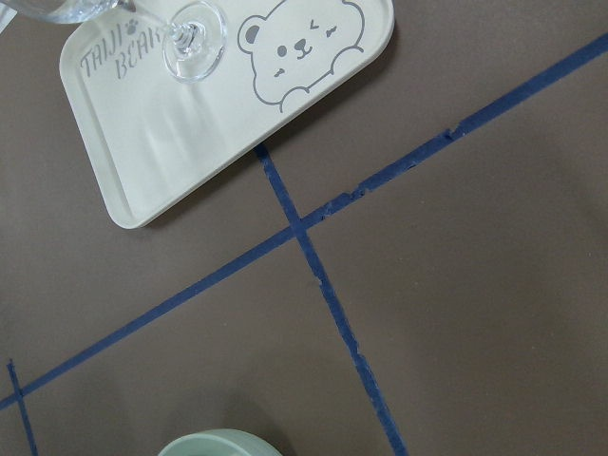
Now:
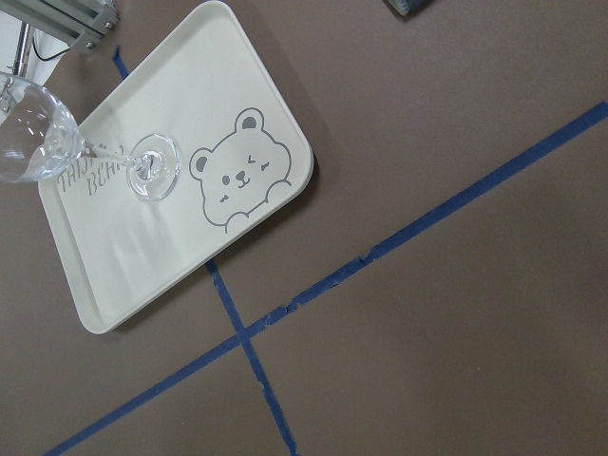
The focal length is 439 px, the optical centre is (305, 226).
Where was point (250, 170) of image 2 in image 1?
[312, 37]
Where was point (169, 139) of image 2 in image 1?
[214, 7]
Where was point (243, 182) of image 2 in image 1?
[303, 52]
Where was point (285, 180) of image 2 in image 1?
[356, 45]
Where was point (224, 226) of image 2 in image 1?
[279, 104]
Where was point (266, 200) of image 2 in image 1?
[331, 72]
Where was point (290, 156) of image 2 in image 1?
[363, 17]
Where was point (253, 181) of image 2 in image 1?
[315, 50]
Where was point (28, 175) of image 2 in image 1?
[61, 13]
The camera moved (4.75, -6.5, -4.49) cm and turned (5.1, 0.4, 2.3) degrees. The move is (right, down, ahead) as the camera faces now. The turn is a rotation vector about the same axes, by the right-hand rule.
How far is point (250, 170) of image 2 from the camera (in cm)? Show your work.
Same point in image 1: (312, 37)
Lens distortion: small
Without the rotation = (312, 37) rotated by (-5.1, -0.4, -2.3) degrees = (302, 82)
Parallax in y = 82 - 170 = -88 px
Pixels from centre = 82 - 226 = -144 px
Depth = (focal length * move down - pixels from centre * move ahead) / parallax = (439 * (-6.5) - (-144) * (-4.49)) / (-88) = (-2853.5 - 646.56) / (-88) = -3500.06 / (-88) = 39.8 cm
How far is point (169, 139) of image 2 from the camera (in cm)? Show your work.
Same point in image 1: (214, 7)
Lens distortion: small
Without the rotation = (214, 7) rotated by (-5.1, -0.4, -2.3) degrees = (207, 57)
Parallax in y = 57 - 139 = -82 px
Pixels from centre = 57 - 226 = -169 px
Depth = (focal length * move down - pixels from centre * move ahead) / parallax = (439 * (-6.5) - (-169) * (-4.49)) / (-82) = (-2853.5 - 758.81) / (-82) = -3612.31 / (-82) = 44.1 cm
